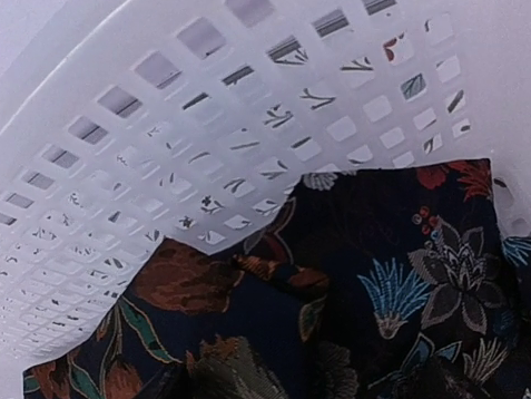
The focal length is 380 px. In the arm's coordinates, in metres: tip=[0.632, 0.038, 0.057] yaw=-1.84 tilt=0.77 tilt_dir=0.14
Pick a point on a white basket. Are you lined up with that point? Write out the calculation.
White basket: at (224, 64)
Spot straight below the gripper: (306, 378)
Error right in the image ≈ 0.002 m
Error up in the image ≈ 0.067 m
Image right, in the arm's axes = (cos(yaw), sin(yaw)) = (cos(-1.84), sin(-1.84)) = (-0.266, -0.964)
Image up, in the arm's axes = (-sin(yaw), cos(yaw)) = (0.964, -0.266)
Move = error right × image right + error up × image up = 0.002 × (-0.266, -0.964) + 0.067 × (0.964, -0.266) = (0.064, -0.020) m
Target = tip + move = (0.632, 0.038) + (0.064, -0.020) = (0.696, 0.018) m
Length of the move = √(0.064² + (-0.020)²) = 0.067 m
Lined up (within 0.02 m)? 0.067 ≥ 0.02, so no
